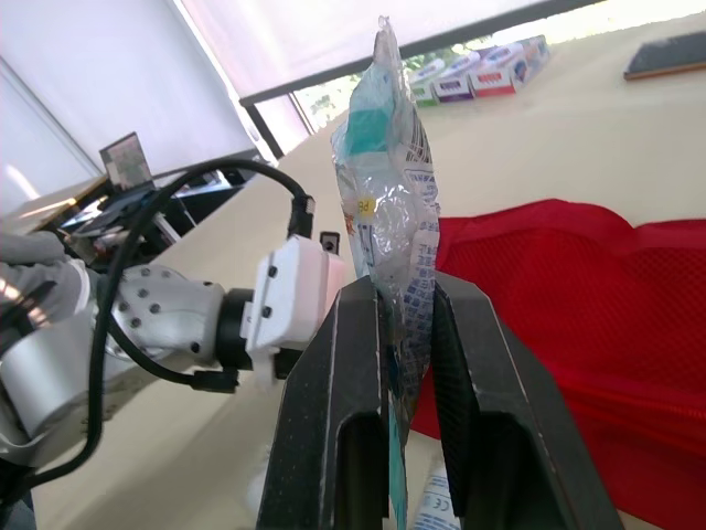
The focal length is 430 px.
Okay, how far behind the spot at (x=375, y=224) does the spot at (x=85, y=373) sit? Roughly is fine. 145 mm
Between the spot at (x=388, y=44) and the spot at (x=653, y=325), which is nearer the lens? The spot at (x=388, y=44)
Measure the spot at (x=388, y=44) to the spot at (x=85, y=373), straight line. Roughly is fine. 230 mm
Could you estimate how far the spot at (x=587, y=222) is from the camera? Roughly is fine. 280 mm
How far is the spot at (x=653, y=325) away from the spot at (x=676, y=268)? Roughly is fine. 39 mm
Give an estimate of the distance between the spot at (x=470, y=330) and the spot at (x=587, y=222). Roughly is fine. 255 mm
i need the depth for the spot at (x=676, y=268)
Roughly is fine. 226 mm
